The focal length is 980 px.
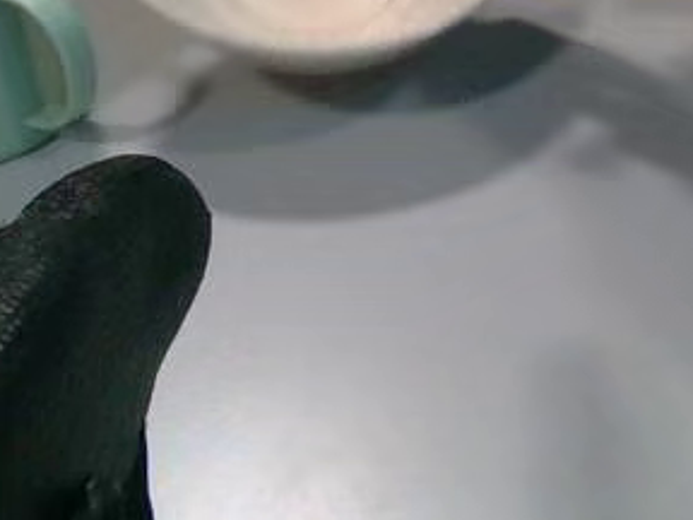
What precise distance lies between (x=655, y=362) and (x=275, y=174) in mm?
145

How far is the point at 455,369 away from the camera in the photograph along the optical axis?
274 mm

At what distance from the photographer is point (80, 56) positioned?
0.323 meters

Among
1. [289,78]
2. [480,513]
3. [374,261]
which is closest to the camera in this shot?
[480,513]

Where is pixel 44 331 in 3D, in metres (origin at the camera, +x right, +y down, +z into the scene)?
(-0.021, 0.005, 0.071)

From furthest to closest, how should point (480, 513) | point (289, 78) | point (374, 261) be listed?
1. point (289, 78)
2. point (374, 261)
3. point (480, 513)

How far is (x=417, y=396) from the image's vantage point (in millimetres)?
269

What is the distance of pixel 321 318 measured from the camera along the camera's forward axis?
0.962 feet

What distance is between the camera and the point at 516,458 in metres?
0.252

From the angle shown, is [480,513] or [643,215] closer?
[480,513]

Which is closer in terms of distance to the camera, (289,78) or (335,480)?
(335,480)

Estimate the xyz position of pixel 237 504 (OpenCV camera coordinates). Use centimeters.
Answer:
(-2.6, 5.9, 25.1)

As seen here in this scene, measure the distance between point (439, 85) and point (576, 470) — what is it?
0.177m

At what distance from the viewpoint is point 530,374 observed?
271 millimetres

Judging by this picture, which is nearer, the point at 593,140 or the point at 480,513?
the point at 480,513

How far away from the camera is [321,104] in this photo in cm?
37.3

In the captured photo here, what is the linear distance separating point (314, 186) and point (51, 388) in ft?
0.884

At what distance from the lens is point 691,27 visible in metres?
0.390

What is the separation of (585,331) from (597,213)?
5.3cm

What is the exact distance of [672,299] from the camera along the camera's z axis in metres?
0.285

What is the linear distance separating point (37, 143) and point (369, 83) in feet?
0.411

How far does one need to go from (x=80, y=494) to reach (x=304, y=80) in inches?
12.75

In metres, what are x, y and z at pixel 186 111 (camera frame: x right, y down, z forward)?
(-0.061, -0.057, 0.375)
